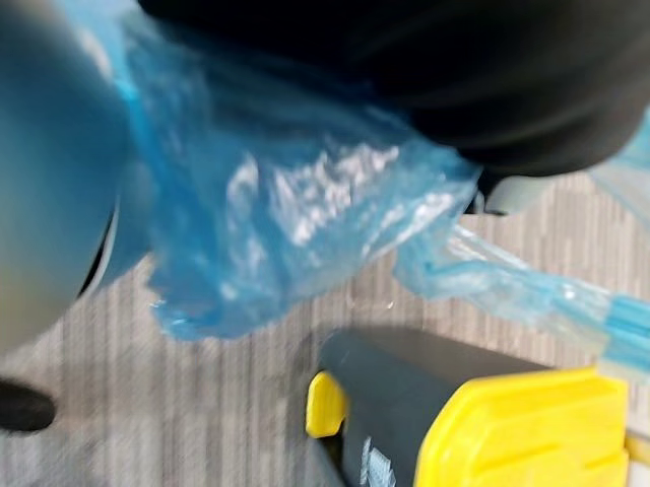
The spot at (451, 428) sits deeper in the scene than the spot at (181, 148), by 0.241 m.
Measured from the camera, the spot at (127, 461) is 0.535 m away.
Of the two, the spot at (258, 408) and the spot at (265, 138), the farther is the spot at (258, 408).
Seen from the camera, the spot at (52, 438) lies further off than the spot at (193, 271) by about 0.413 m.
As the crow flies, the spot at (181, 148) to the spot at (52, 438) is 0.682 m.
